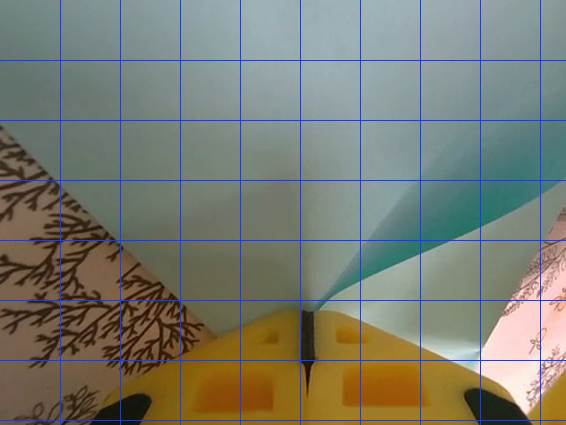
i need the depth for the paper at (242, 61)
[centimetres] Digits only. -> 7.2
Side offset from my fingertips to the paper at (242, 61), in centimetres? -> 1.0 to the left
